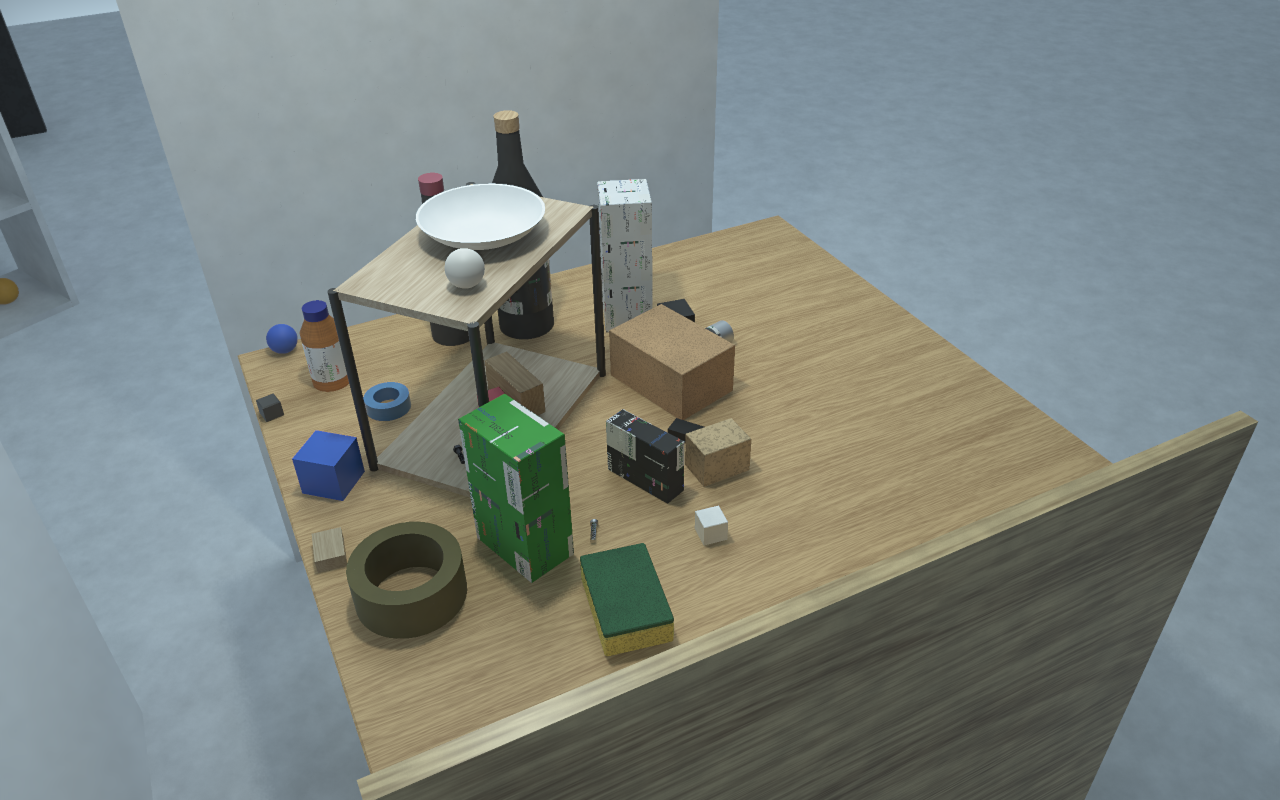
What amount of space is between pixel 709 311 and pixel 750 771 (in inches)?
27.25

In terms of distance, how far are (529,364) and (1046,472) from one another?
0.639 m

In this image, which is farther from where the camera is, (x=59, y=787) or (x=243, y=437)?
(x=243, y=437)

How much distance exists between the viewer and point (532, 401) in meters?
1.198

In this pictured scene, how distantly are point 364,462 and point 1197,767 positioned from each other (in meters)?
1.306

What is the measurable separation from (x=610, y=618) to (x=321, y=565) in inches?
12.36

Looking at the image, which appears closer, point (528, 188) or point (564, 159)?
point (528, 188)

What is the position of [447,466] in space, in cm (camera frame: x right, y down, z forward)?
(-22.0, 7.6, 114.4)

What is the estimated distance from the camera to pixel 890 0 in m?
4.665

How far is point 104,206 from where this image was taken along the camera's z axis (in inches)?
121.35

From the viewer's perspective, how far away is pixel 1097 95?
145.02 inches

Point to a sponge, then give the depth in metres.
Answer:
[626,599], 0.951 metres

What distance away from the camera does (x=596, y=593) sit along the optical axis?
3.142ft

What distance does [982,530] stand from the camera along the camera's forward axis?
0.865 meters

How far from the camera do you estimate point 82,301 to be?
8.656ft

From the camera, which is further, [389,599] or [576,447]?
[576,447]

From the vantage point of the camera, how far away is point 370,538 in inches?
39.38

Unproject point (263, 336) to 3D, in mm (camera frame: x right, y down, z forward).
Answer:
(-601, -101, 1600)
